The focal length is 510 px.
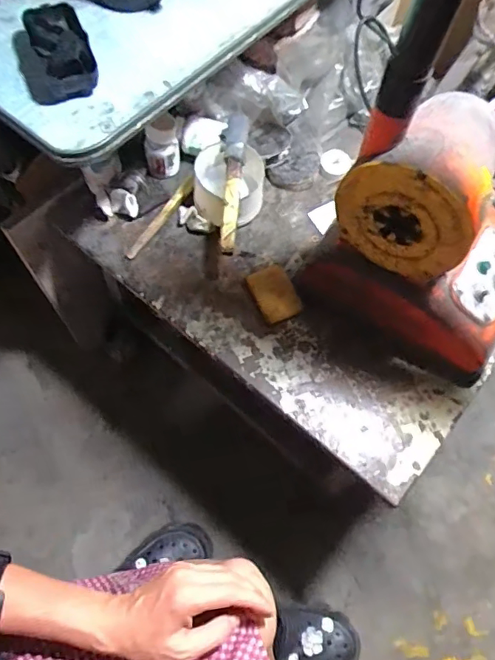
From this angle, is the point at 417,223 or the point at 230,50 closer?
the point at 417,223

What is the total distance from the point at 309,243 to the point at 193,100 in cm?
23.9

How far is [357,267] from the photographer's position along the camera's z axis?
1.798ft

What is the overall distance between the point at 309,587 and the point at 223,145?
0.70 metres

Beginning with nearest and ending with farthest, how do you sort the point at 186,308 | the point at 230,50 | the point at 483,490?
1. the point at 230,50
2. the point at 186,308
3. the point at 483,490

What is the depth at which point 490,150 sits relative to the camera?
0.47 m

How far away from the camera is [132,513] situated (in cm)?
88.9

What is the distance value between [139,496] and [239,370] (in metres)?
0.43

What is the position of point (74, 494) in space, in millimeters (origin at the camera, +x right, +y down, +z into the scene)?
(-298, 284, 883)

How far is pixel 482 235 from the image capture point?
1.866 ft

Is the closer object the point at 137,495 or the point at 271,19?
the point at 271,19

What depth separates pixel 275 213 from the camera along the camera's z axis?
0.69m

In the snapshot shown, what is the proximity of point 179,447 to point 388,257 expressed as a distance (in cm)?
56.7

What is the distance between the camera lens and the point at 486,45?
0.67 m

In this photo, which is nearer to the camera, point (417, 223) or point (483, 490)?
point (417, 223)

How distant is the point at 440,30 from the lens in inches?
14.37

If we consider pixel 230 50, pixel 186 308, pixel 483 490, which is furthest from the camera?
pixel 483 490

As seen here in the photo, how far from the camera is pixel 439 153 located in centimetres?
43.0

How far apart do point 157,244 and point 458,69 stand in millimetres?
470

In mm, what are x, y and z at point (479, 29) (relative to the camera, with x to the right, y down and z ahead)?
(292, -377, 643)

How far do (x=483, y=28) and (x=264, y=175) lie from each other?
32.5cm

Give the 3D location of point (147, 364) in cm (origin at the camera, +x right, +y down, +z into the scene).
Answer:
(-18.0, 6.2, 92.2)

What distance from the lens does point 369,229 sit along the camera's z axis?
0.51m
